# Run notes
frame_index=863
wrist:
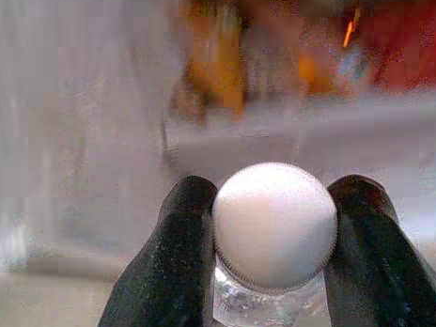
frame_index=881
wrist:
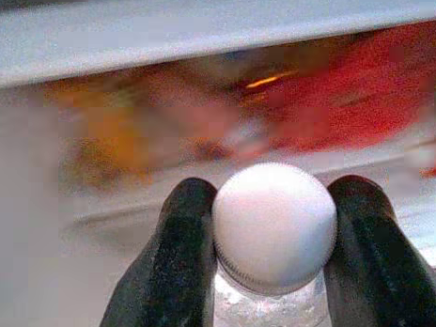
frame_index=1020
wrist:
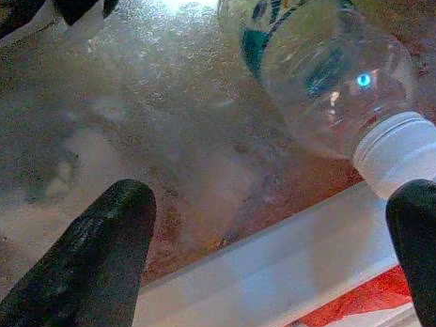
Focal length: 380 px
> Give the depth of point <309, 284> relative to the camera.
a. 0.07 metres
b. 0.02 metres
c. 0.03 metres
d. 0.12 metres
d. 0.12 metres
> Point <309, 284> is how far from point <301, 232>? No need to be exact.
0.02 metres.
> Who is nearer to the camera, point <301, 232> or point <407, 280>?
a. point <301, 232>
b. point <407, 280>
b. point <407, 280>
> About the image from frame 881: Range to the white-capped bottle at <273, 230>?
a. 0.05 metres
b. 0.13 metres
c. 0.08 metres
c. 0.08 metres
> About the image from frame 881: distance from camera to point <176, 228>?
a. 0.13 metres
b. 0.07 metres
b. 0.07 metres
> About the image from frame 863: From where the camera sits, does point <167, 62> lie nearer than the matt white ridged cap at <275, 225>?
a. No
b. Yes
a. No
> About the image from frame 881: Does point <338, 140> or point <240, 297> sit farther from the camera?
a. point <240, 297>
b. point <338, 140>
b. point <338, 140>
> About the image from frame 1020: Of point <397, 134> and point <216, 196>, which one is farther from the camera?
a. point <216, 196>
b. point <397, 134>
a. point <216, 196>
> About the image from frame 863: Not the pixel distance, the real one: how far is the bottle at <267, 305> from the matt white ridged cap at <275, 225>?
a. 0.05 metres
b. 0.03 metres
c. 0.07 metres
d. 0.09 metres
b. 0.03 metres
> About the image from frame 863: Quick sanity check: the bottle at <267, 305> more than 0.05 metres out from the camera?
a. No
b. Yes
b. Yes
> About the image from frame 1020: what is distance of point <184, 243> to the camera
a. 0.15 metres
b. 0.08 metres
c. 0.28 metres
a. 0.15 metres
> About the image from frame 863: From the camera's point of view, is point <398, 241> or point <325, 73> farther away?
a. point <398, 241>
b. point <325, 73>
b. point <325, 73>
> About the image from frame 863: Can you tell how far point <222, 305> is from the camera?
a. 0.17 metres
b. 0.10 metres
b. 0.10 metres
